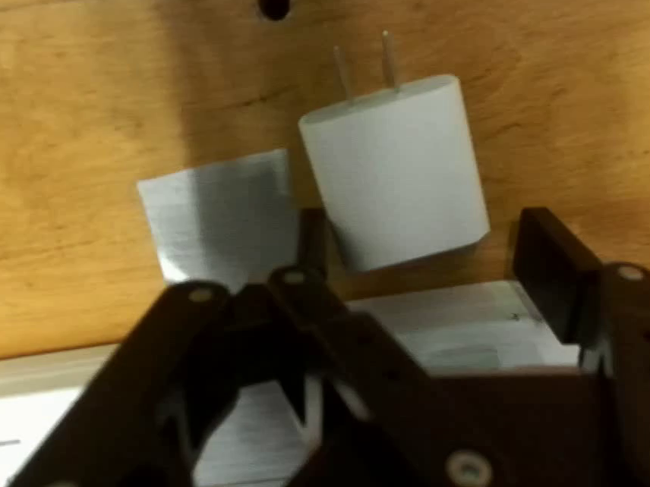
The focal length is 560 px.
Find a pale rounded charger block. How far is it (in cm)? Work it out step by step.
Location: (389, 140)
Endpoints: (321, 195), (473, 154)
Apparent size = √((473 − 321)² + (195 − 154)²) = 157 px
Physical size ≈ 4.1 cm
Distance from the camera = focal length × physical size / apparent size = 560 × 4.1 / 157 = 14.6 cm
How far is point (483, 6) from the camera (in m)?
0.157
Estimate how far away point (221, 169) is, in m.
0.171
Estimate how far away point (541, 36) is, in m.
0.160
